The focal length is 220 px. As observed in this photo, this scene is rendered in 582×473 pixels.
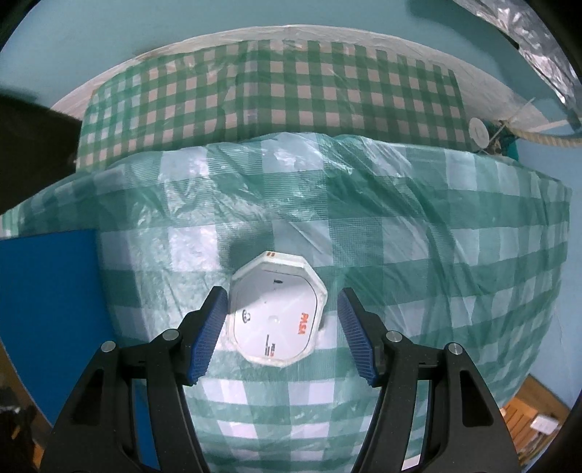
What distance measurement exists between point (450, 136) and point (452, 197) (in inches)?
19.59

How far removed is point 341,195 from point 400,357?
9.3 centimetres

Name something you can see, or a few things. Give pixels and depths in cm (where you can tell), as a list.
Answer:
- white cap (480, 131)
- white octagonal box (278, 309): 11.5 cm
- green checked tablecloth (400, 254): 13.1 cm

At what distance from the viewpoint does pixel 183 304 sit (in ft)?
0.457

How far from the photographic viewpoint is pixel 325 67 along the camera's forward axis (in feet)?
1.367

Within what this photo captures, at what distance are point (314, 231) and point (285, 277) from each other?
0.034 metres

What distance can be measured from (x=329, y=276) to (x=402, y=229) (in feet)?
0.184

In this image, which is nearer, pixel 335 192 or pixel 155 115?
pixel 335 192

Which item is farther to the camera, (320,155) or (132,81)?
(132,81)

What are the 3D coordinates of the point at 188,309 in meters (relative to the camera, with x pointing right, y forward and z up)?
(-0.064, 0.139, -0.051)

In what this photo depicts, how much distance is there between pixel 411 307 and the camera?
0.440 ft

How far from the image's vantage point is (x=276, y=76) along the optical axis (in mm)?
418

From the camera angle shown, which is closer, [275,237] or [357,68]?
[275,237]

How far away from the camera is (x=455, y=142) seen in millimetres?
423

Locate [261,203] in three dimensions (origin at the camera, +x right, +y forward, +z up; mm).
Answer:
(-12, 129, 19)

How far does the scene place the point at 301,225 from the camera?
130 mm

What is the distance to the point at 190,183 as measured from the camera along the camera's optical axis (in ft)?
0.423

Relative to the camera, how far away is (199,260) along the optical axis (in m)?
0.135
